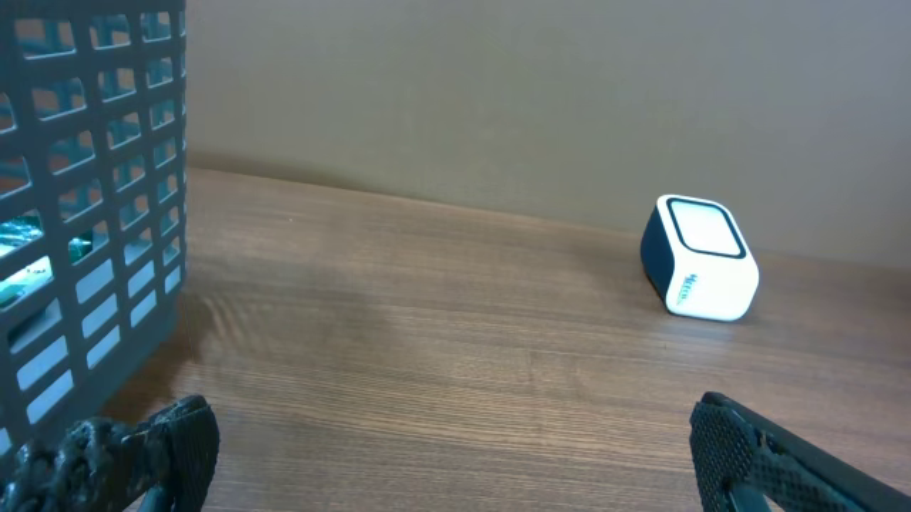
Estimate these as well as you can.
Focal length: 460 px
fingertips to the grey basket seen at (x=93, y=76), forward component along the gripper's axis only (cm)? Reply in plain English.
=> For the fingertips to be even with the grey basket seen at (x=93, y=76), the arm must advance 15.1 cm.
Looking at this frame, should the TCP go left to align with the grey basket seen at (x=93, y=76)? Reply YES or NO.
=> YES
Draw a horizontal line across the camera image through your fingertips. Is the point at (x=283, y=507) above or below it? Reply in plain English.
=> In the camera image, the point at (x=283, y=507) is below the fingertips.
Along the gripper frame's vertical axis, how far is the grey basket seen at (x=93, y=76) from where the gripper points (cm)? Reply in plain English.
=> For the arm to point straight at the grey basket seen at (x=93, y=76), its up/down shift in the gripper's frame is 5.5 cm up.
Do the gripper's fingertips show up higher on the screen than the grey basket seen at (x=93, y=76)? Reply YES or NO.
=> NO.
